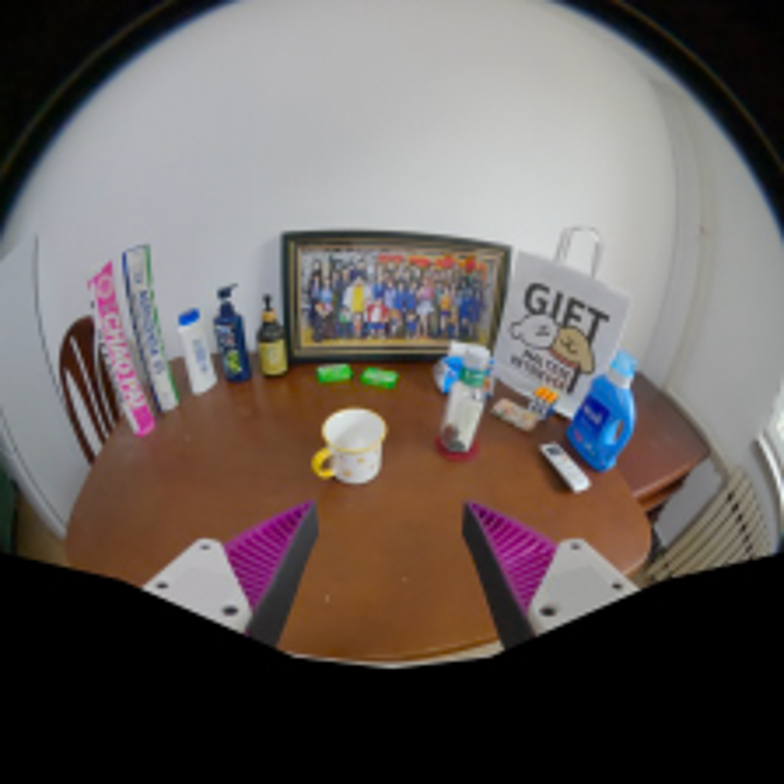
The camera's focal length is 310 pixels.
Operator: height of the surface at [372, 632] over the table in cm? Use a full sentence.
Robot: Relative to the table, the height of the surface at [372, 632] is 0 centimeters.
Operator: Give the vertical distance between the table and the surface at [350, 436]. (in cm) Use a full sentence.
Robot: The surface at [350, 436] is 4 centimeters above the table.
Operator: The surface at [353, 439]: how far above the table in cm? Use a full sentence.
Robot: Measured up from the table, the surface at [353, 439] is at 3 centimeters.
